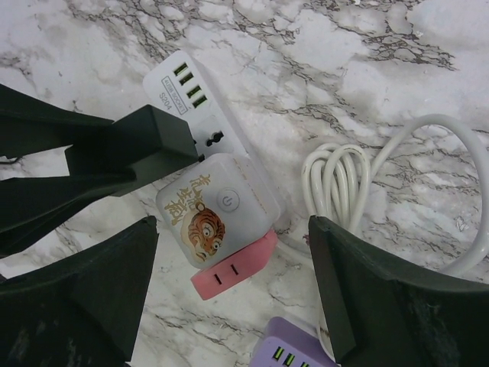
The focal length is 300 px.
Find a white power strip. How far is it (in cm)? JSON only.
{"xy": [179, 86], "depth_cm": 24.3}
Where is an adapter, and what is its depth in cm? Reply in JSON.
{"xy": [241, 265], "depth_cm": 18.1}
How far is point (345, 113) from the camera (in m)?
0.242
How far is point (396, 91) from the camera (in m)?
0.232
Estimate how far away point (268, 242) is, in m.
0.199
